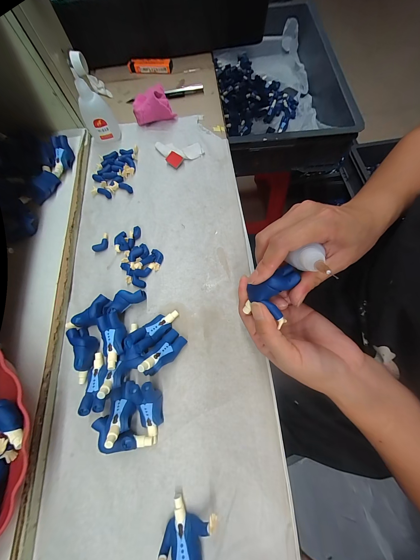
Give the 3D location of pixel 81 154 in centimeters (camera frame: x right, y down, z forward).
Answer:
(-19.2, -18.8, 32.3)

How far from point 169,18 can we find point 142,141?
0.819 ft

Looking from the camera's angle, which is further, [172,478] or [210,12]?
[210,12]

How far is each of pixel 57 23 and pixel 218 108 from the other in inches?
9.36

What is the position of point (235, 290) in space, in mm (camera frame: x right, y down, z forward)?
(31, 12, 256)

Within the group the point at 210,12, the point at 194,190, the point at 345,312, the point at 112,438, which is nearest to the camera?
the point at 112,438

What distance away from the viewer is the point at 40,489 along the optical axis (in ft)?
0.659

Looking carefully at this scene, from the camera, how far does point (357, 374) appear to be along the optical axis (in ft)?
0.574

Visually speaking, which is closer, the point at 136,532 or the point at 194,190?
the point at 136,532

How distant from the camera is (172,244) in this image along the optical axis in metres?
0.282

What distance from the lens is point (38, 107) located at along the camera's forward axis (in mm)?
305

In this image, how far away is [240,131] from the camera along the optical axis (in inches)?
26.42

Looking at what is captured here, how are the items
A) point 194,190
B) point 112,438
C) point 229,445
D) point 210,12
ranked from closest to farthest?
1. point 112,438
2. point 229,445
3. point 194,190
4. point 210,12

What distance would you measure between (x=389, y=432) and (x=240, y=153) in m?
0.562

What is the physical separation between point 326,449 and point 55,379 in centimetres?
35.5

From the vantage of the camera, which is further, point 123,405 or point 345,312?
point 345,312

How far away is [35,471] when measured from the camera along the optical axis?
0.202 m

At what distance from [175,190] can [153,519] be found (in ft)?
1.187

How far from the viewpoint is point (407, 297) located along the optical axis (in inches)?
6.87

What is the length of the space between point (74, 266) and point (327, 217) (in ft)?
0.949

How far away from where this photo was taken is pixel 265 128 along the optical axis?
2.160ft

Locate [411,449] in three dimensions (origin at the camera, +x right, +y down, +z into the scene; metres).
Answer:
(0.167, 0.141, 0.179)

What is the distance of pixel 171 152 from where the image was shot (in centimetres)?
32.2
